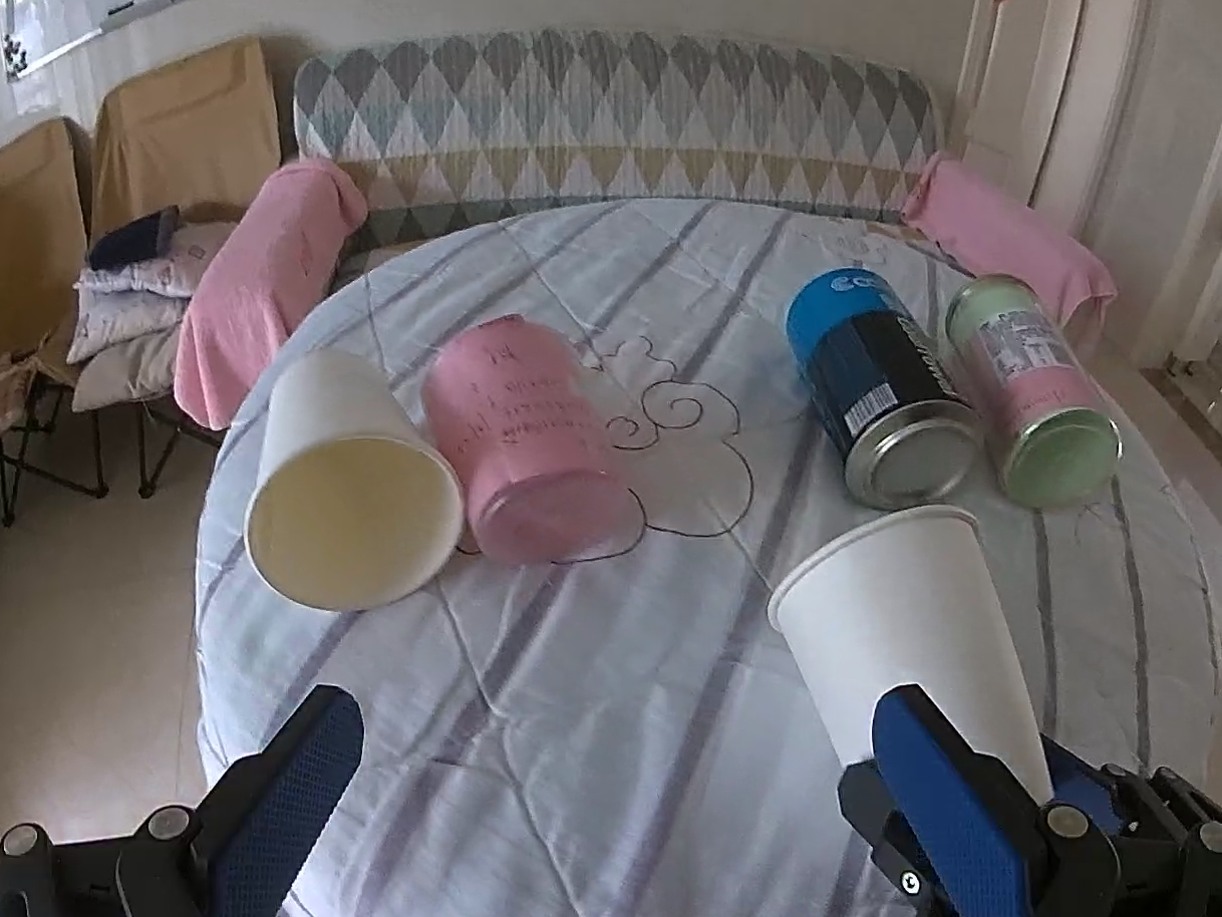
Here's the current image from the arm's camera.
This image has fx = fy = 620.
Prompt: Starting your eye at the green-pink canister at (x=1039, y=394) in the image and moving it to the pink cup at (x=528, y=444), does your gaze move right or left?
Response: Left

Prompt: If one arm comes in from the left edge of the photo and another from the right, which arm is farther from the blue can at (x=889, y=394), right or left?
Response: Left

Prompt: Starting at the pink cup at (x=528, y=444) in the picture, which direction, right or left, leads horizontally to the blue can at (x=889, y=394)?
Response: Right

